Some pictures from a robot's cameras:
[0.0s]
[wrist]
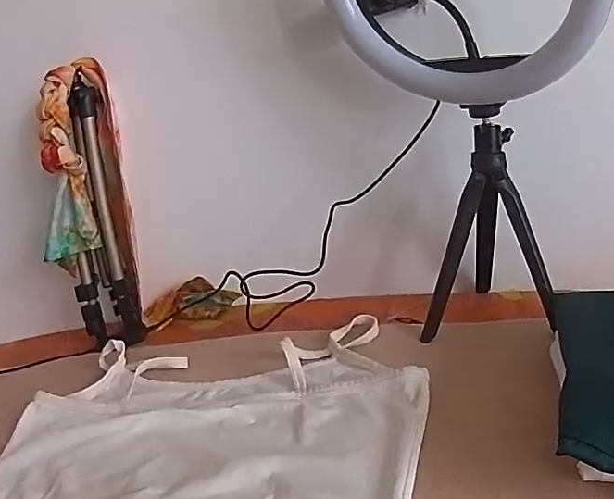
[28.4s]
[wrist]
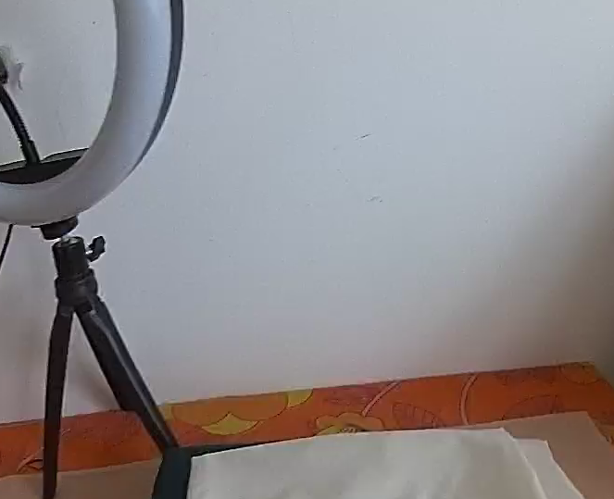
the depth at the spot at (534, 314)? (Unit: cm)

About 52.9 centimeters.

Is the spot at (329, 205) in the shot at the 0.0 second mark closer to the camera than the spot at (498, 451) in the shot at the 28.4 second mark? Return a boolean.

False

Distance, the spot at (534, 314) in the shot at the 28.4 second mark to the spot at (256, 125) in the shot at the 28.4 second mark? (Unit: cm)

About 31.9 centimeters.

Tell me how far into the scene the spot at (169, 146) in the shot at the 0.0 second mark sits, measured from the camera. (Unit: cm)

About 62.5 centimeters.

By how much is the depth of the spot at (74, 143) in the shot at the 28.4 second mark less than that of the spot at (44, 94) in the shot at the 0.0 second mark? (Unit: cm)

13.8 centimeters.

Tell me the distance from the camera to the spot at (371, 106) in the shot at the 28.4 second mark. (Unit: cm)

About 44.5 centimeters.

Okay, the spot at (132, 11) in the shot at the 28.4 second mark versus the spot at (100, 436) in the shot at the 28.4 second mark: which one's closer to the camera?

The spot at (132, 11) in the shot at the 28.4 second mark.

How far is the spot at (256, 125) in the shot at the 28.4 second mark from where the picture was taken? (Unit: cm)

About 44.1 centimeters.

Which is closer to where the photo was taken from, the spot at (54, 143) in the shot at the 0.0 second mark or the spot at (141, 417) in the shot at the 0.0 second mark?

The spot at (141, 417) in the shot at the 0.0 second mark.

